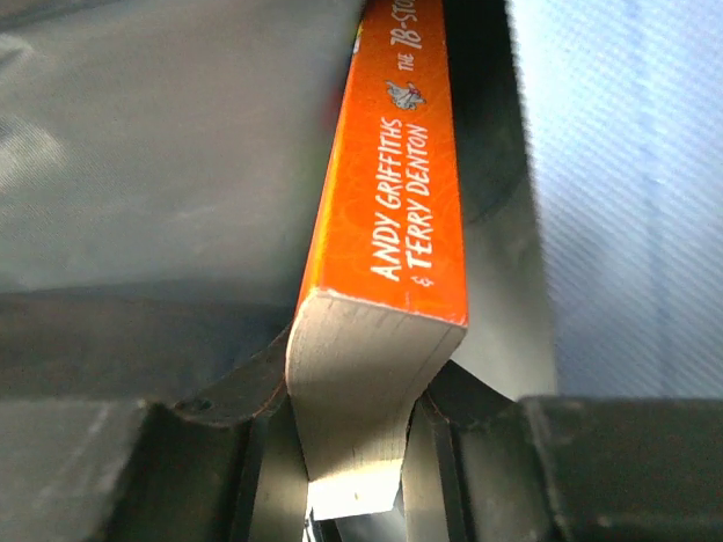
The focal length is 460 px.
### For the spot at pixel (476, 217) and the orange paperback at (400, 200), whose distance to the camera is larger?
The spot at pixel (476, 217) is the farther one.

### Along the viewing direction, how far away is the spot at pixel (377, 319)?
I'd say 67 mm.

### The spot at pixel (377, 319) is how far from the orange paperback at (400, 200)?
Around 24 mm, point to point.

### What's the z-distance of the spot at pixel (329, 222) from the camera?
That's 74 mm.

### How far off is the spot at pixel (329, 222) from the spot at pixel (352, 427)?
Around 44 mm.

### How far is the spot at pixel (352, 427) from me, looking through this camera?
Close to 92 mm.

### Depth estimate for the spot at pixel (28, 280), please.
I'd say 156 mm.

